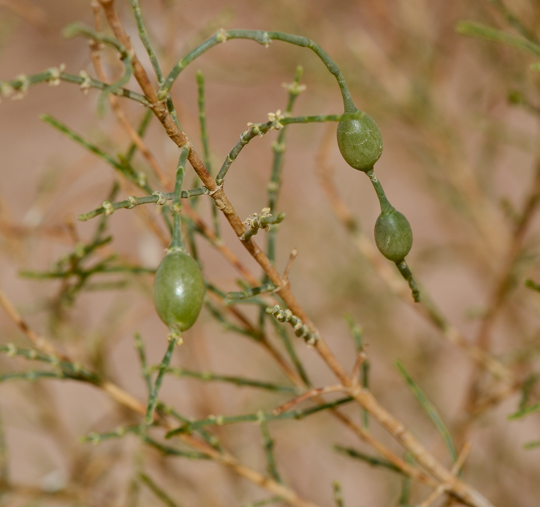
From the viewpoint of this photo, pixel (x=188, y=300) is 5 inches away.
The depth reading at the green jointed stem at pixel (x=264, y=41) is 5 inches.
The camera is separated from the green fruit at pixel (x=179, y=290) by 5 inches.
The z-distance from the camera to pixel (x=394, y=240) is 5 inches.
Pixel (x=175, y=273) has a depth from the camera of 5 inches.
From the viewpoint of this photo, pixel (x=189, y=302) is 5 inches away.
